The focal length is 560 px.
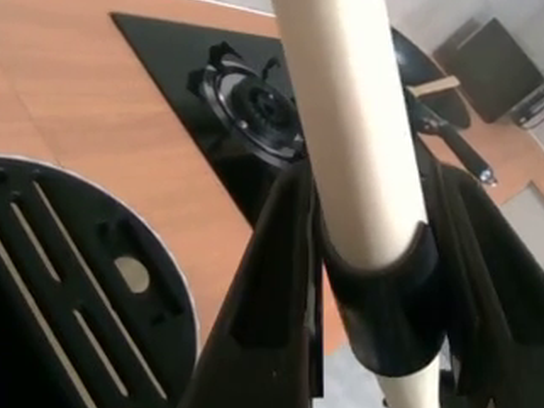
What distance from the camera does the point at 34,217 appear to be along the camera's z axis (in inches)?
8.84

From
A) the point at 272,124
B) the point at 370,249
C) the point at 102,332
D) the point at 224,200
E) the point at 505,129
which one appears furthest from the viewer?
the point at 505,129

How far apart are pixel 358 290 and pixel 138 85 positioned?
62.7 cm

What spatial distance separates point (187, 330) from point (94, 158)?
360 millimetres

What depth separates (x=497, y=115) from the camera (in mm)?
1660

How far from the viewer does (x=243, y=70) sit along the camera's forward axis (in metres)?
0.82

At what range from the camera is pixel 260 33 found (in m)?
1.02

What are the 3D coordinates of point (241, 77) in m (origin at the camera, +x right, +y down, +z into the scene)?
(-0.041, -0.184, 0.807)

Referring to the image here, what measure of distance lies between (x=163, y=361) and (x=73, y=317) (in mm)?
38

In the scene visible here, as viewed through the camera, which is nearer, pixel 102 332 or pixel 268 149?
pixel 102 332

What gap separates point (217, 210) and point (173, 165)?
0.07 m

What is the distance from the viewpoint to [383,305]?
9.5cm

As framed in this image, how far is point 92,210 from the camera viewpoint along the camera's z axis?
0.24 meters

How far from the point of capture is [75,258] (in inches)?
8.87

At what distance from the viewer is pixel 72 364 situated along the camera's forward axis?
201mm

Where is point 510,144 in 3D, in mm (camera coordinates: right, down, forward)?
(768, -190, 1674)

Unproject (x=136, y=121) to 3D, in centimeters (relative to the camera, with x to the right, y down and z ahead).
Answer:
(-14.9, -9.3, 63.7)

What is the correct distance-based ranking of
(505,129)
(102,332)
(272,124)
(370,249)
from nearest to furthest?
1. (370,249)
2. (102,332)
3. (272,124)
4. (505,129)

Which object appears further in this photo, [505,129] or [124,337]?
[505,129]

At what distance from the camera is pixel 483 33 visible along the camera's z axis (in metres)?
1.64

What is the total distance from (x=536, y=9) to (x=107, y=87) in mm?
1714

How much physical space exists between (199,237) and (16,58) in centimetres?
25.2

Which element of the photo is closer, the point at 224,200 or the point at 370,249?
the point at 370,249
